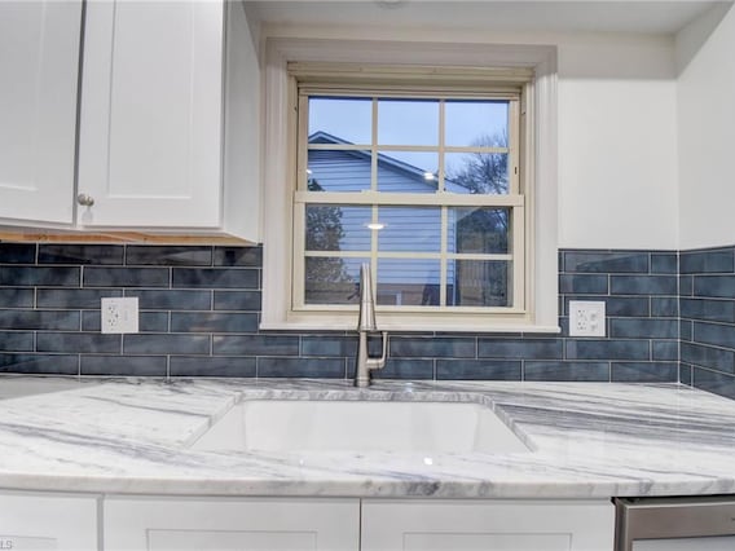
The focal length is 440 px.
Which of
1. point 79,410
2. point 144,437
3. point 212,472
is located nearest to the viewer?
point 212,472

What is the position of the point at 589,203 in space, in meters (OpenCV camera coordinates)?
(0.74, -0.24, 1.46)

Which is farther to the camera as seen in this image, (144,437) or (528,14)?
(528,14)

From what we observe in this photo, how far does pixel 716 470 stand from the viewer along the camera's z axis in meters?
0.79

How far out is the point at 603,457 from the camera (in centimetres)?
85

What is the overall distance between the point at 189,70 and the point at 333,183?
23.6 inches

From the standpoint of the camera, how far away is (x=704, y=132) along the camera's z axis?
1342 millimetres

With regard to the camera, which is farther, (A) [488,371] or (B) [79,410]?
(A) [488,371]

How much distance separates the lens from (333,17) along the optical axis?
143 centimetres

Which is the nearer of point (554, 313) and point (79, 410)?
point (79, 410)

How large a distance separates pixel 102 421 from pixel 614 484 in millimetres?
1079

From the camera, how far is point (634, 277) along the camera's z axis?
145cm

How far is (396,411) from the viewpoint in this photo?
130cm

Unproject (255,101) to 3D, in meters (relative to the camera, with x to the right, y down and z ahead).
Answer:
(-0.36, -0.57, 1.43)

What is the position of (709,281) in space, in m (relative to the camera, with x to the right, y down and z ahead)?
(1.02, 0.02, 1.31)

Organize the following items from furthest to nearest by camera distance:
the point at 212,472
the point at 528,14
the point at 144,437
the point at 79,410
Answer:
the point at 528,14, the point at 79,410, the point at 144,437, the point at 212,472

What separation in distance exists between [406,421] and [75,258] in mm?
1198

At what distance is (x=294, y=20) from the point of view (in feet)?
4.74

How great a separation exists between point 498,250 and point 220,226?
3.17ft

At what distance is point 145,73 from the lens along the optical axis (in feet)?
3.73

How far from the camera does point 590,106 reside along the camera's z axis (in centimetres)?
147

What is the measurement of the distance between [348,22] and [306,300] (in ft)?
3.11

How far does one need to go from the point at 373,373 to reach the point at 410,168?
2.43ft
